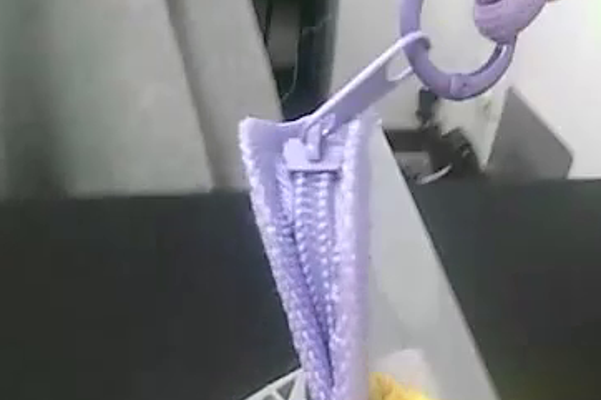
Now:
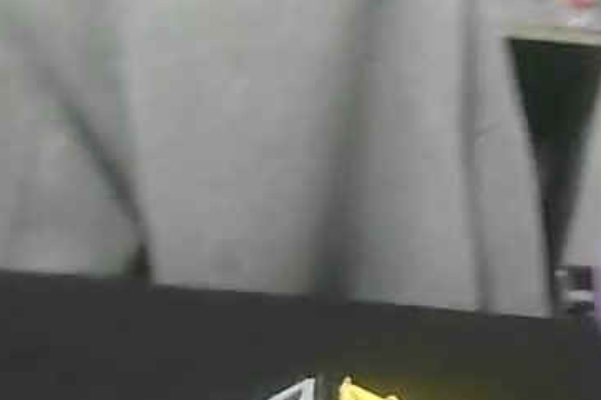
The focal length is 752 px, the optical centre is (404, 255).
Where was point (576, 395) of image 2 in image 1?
hidden
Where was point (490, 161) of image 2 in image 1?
[204, 15]
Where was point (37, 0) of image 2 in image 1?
out of view
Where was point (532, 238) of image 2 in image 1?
[266, 101]
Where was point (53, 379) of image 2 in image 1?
out of view
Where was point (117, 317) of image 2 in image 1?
out of view
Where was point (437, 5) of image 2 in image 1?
out of view
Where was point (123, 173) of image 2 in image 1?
out of view
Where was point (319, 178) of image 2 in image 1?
out of view
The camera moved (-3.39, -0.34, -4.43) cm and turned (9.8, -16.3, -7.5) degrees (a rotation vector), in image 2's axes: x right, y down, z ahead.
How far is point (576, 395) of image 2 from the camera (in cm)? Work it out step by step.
Same point in image 1: hidden, so can't triangulate
Depth by eye ≈ 46.9 cm
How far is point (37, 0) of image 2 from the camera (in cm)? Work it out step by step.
Same point in image 1: out of view, so can't triangulate
Depth by eye ≈ 54.3 cm
